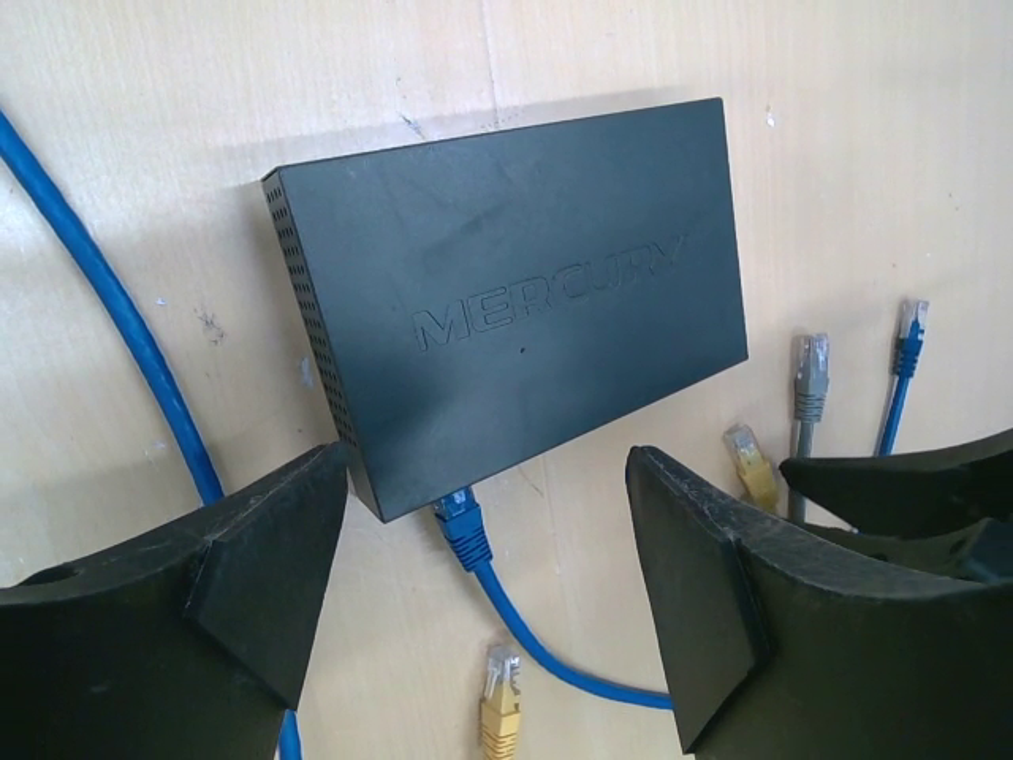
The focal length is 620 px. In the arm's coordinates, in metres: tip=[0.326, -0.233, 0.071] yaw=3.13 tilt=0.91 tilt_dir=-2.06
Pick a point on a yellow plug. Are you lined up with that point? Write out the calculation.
Yellow plug: pixel (500, 700)
Spot straight below the gripper: (430, 434)
Error right in the image ≈ 0.035 m
Error up in the image ≈ -0.109 m
Image right, in the arm's axes = (cos(yaw), sin(yaw)) = (cos(3.13), sin(3.13)) = (-1.000, 0.012)
Image up, in the arm's axes = (-sin(yaw), cos(yaw)) = (-0.012, -1.000)
Move = error right × image right + error up × image up = 0.035 × (-1.000, 0.012) + (-0.109) × (-0.012, -1.000) = (-0.034, 0.109) m
Goal = tip + move = (0.326, -0.233) + (-0.034, 0.109) = (0.292, -0.124) m
Distance to move = √((-0.034)² + 0.109²) = 0.114 m
Lined up (within 0.02 m)? 0.114 ≥ 0.02, so no
